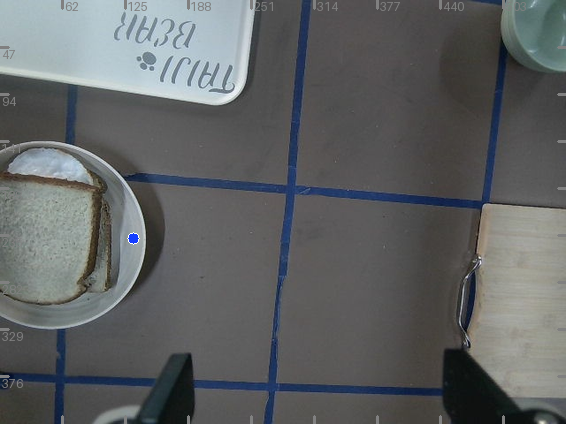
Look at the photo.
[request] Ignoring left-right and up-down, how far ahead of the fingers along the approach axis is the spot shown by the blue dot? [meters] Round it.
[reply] 0.29
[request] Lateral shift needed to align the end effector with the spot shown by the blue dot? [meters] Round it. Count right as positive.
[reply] -0.18
